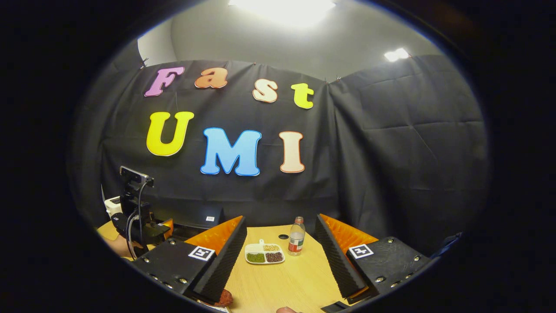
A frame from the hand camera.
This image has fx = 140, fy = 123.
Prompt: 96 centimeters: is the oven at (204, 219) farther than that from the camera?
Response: No.

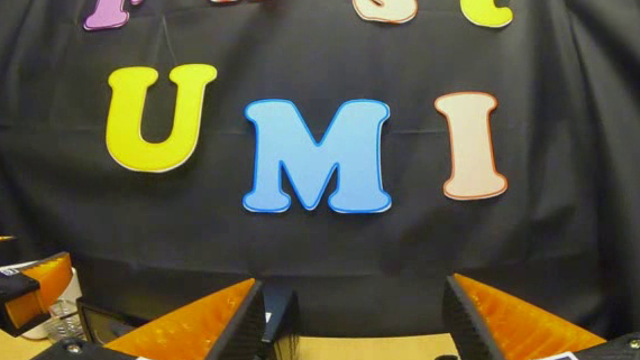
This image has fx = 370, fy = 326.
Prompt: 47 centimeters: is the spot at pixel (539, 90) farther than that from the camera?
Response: Yes.

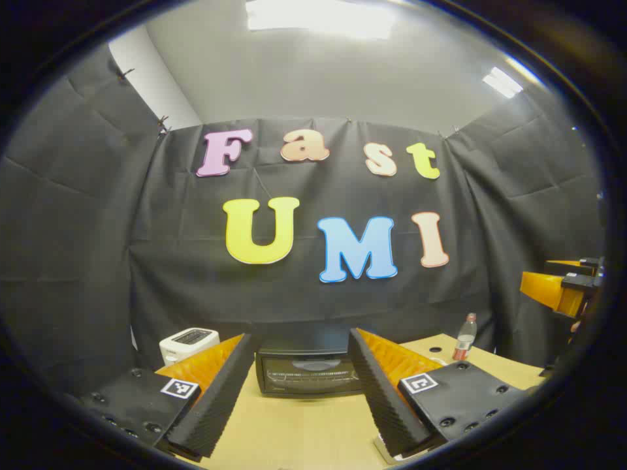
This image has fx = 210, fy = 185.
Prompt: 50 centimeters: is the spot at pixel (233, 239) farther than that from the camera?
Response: Yes.

